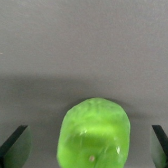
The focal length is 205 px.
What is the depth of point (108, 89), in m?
0.233
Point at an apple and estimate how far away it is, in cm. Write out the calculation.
Pixel: (94, 147)
Opposite edges: (59, 136), (129, 147)
Size in pixels = √((129 − 59)² + (147 − 136)²) = 71 px
True size ≈ 6.0 cm
Distance from the camera = focal length × true size / size in pixels = 205 × 6.0 / 71 = 17.3 cm
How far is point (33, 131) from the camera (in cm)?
24.0
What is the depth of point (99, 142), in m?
0.160
